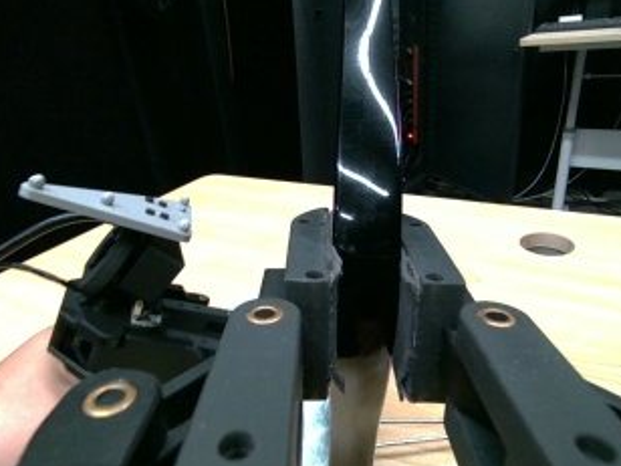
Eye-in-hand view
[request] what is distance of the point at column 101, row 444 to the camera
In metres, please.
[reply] Around 0.048 m.
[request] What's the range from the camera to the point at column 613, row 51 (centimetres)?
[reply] Around 154.2 cm.
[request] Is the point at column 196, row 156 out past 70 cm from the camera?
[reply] Yes.
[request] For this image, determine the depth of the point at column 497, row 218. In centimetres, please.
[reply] Around 49.3 cm.
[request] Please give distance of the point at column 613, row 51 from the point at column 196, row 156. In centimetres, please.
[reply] Around 153.1 cm.
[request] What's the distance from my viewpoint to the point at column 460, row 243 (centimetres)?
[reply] Around 45.3 cm.
